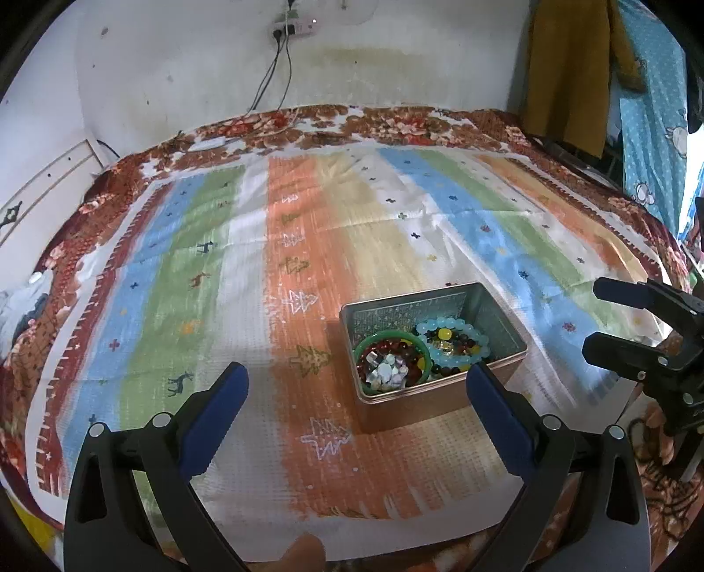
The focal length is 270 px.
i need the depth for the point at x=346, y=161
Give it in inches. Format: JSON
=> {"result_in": 25.5}
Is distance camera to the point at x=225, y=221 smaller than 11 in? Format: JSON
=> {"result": false}
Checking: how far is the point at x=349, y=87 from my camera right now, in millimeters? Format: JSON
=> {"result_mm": 890}
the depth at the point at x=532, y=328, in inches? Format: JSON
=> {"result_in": 11.3}
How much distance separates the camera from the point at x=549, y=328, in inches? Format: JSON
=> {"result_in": 11.2}
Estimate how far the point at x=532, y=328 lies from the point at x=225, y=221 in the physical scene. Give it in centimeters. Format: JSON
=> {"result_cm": 52.1}
